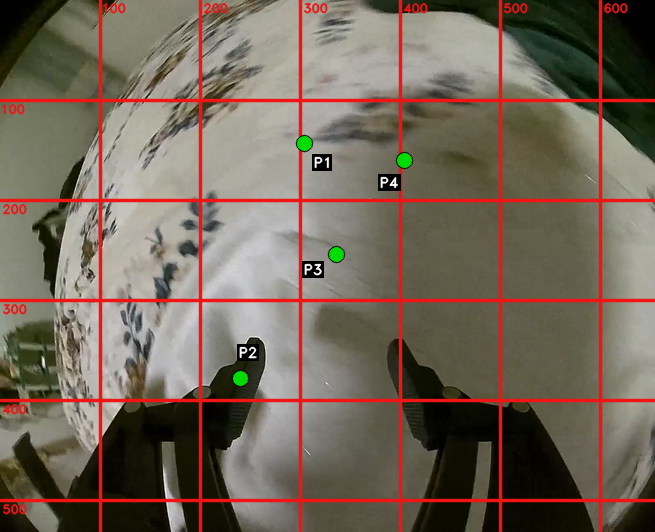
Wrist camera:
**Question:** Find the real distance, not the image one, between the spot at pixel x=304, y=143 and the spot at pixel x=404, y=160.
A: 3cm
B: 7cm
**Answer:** B

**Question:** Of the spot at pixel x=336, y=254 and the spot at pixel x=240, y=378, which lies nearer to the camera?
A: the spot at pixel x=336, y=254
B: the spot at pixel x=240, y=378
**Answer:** B

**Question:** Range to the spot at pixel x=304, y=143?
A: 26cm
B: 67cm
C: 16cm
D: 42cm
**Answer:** C

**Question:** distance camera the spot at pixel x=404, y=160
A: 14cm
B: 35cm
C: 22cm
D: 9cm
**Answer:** A

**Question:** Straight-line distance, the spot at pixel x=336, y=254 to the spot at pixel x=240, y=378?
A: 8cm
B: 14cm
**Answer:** A

